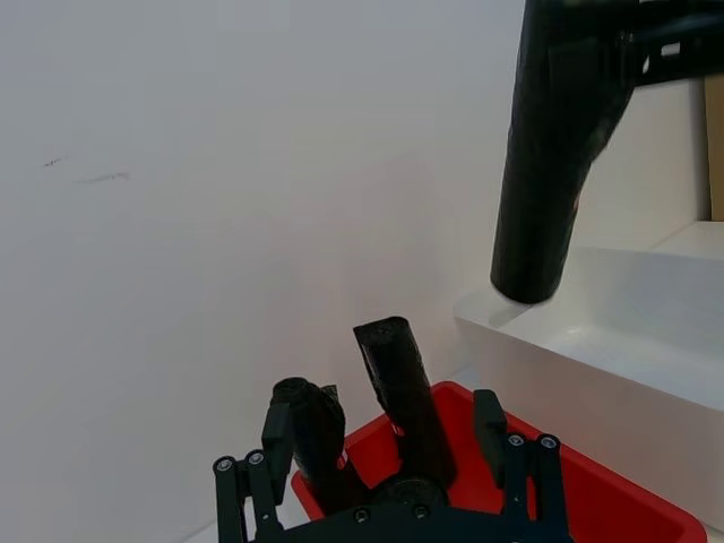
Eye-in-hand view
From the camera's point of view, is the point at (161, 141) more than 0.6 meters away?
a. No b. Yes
a.
